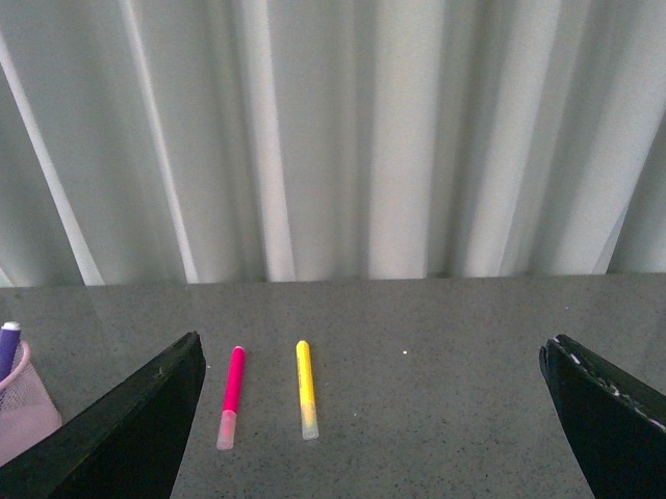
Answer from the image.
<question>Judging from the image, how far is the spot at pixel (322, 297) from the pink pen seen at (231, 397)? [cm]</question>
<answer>21.9 cm</answer>
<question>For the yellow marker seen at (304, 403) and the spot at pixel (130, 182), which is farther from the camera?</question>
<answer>The spot at pixel (130, 182)</answer>
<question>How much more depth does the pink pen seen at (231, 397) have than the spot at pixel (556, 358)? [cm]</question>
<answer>35.2 cm</answer>
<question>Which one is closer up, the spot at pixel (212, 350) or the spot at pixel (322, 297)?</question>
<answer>The spot at pixel (212, 350)</answer>
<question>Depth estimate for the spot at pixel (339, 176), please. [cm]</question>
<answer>60.7 cm</answer>
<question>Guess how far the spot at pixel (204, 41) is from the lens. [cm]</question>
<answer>50.4 cm</answer>
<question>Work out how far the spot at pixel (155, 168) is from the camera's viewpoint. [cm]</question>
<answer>57.8 cm</answer>
